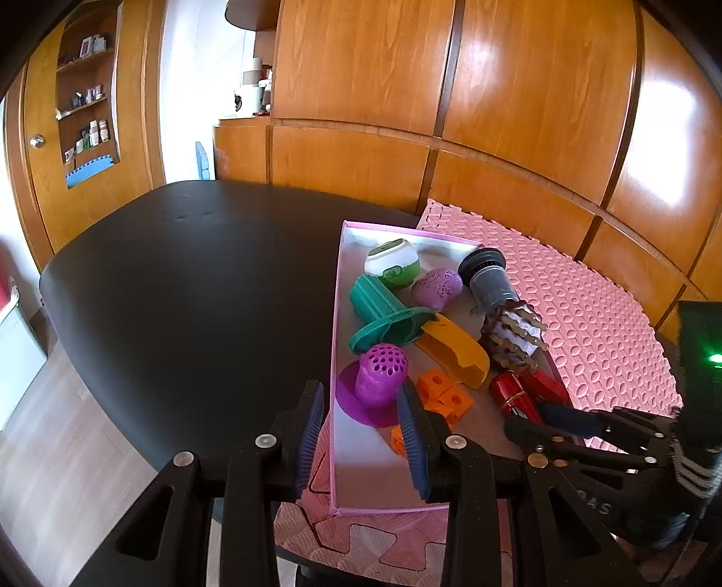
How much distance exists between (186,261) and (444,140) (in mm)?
503

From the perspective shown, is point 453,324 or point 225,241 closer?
point 453,324

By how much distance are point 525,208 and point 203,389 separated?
0.606 metres

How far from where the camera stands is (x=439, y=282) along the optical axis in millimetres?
251

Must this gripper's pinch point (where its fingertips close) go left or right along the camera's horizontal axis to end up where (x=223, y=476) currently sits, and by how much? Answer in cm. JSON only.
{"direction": "left", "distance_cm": 4.0}

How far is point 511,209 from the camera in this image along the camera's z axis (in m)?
0.477

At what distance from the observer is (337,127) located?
492 millimetres

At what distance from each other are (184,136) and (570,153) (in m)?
1.770

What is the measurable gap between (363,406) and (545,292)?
0.329 metres

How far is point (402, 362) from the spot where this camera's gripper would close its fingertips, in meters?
0.045

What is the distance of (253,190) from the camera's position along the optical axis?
566 mm

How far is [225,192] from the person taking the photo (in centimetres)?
55.6

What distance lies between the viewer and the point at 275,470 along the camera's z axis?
2.71 inches

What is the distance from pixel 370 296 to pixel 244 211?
38.9 cm

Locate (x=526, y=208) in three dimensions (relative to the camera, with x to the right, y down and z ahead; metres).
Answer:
(0.342, -0.218, 0.462)

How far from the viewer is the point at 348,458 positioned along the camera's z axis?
6.14 inches

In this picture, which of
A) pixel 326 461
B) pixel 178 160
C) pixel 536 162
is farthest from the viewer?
pixel 178 160

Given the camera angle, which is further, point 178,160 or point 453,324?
point 178,160

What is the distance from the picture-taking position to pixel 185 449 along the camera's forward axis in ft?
0.521

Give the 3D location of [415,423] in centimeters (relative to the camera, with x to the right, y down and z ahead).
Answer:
(1.9, 3.8, 9.0)

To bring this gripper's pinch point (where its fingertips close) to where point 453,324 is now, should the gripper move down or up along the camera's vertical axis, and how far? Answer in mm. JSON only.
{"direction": "up", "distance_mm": 27}

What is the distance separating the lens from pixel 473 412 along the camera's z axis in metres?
0.190

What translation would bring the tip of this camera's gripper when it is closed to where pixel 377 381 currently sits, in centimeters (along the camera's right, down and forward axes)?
(1.1, 0.5, 3.2)

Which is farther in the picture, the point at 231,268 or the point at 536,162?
the point at 536,162

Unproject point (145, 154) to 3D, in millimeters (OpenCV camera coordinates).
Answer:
(-1312, -990, 1105)

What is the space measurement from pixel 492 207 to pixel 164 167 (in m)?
1.878

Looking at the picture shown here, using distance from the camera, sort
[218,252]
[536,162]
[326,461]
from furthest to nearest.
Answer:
[536,162], [218,252], [326,461]
